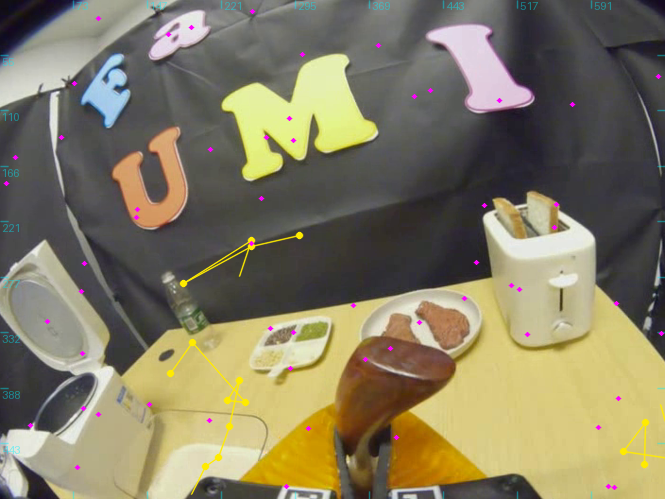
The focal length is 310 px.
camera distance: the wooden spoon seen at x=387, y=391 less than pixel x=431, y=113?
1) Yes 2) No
1)
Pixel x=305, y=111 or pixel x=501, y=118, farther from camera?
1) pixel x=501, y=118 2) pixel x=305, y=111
2)
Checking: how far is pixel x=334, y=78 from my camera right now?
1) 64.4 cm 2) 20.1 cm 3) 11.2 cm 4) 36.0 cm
1)
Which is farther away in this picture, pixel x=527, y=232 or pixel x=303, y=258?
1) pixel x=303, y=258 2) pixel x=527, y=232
1)
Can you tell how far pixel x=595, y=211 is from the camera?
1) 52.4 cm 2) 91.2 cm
1)
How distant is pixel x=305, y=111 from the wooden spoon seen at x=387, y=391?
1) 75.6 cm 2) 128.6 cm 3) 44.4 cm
1)
